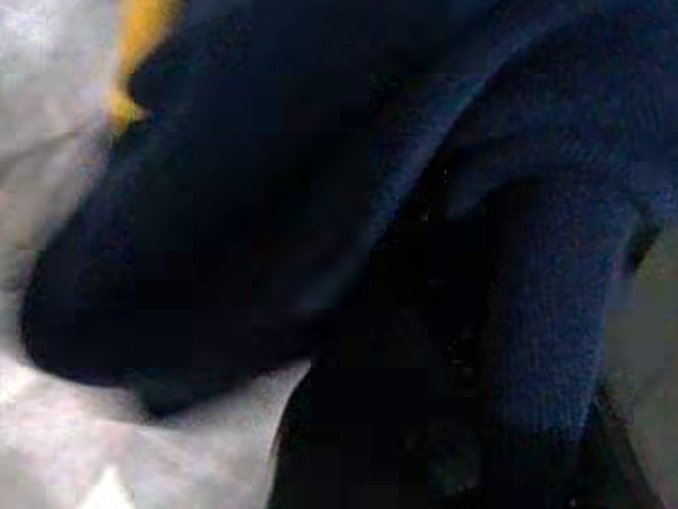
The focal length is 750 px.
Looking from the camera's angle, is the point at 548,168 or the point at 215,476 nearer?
the point at 548,168

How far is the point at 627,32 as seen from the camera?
0.229ft

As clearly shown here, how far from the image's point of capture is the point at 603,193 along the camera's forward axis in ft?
0.227

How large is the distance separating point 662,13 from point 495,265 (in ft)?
0.095

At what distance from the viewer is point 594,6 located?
2.73 inches

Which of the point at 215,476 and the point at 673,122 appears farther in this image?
the point at 215,476

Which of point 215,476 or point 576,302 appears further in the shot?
point 215,476

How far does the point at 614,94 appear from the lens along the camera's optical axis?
0.229ft

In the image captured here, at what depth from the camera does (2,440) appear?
0.836 metres

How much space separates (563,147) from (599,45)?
0.010 m

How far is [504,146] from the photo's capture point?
0.233 ft

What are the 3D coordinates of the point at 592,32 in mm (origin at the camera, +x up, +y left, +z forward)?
(21, -24, 70)

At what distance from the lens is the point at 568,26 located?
70 millimetres

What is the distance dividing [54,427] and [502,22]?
87.1 cm

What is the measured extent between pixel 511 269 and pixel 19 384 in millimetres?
910

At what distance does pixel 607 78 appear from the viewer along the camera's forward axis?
0.070 metres

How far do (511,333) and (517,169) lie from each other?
0.052 ft

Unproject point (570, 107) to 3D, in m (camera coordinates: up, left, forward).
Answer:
(0.014, -0.022, 0.070)

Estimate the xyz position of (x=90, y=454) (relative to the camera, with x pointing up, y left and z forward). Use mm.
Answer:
(-221, 273, 824)

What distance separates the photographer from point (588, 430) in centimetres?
6.7
